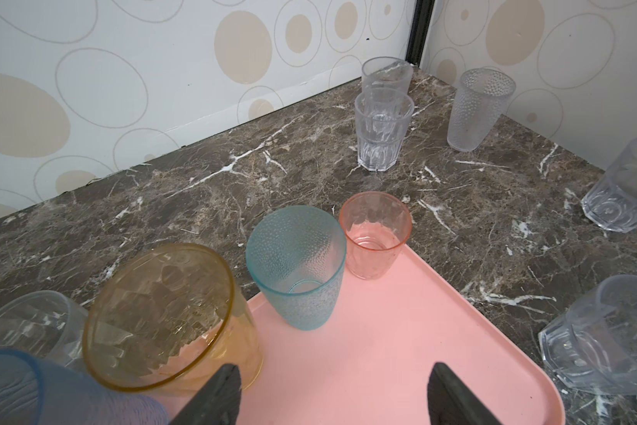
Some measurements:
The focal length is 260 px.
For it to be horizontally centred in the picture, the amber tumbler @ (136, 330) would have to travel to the right.
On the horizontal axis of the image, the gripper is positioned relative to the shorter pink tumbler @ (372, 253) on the left.
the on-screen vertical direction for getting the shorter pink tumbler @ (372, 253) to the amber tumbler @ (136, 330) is down
